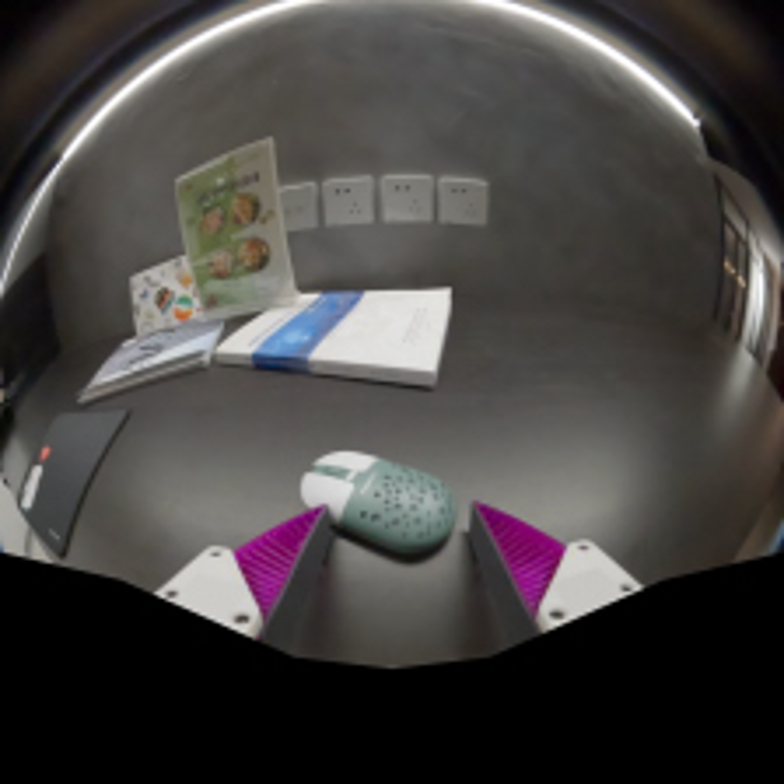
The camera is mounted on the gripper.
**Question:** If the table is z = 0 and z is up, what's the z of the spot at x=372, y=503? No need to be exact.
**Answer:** 3 cm

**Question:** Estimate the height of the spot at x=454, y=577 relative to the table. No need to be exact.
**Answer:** 0 cm

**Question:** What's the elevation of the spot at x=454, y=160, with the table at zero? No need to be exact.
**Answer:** 27 cm

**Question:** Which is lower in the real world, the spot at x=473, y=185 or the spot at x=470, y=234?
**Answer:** the spot at x=470, y=234

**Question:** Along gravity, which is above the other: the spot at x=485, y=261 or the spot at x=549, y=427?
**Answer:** the spot at x=485, y=261

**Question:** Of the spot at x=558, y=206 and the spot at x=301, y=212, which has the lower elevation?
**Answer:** the spot at x=301, y=212

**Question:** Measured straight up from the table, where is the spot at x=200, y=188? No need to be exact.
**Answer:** 27 cm

